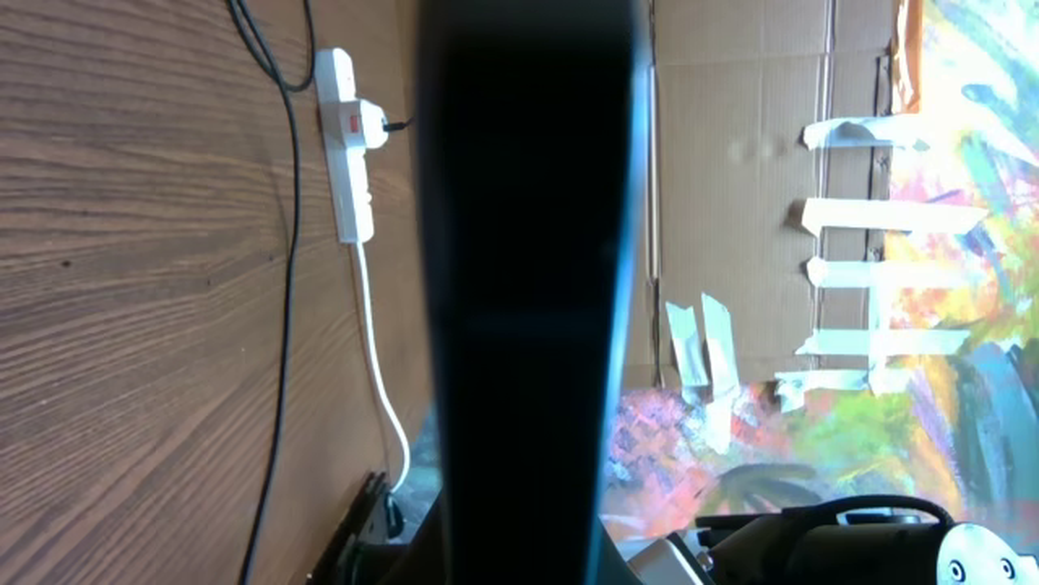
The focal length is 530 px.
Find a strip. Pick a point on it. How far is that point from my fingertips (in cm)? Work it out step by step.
Where the fingertips would meet: at (515, 480), depth ≈ 9.5 cm
Strip: at (900, 216), depth ≈ 98.5 cm
Forward = object depth - fingertip depth = 98.5 - 9.5 = 89.0 cm
Right of the fingertips ≈ 71.6 cm
Down from the fingertips ≈ -17.8 cm
Straight-line distance = √(forward² + right² + down²) = √(89.0² + 71.6² + (-17.8)²) = 115.6 cm
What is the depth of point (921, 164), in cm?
96.3
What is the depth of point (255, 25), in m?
0.435
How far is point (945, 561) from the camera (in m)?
0.180
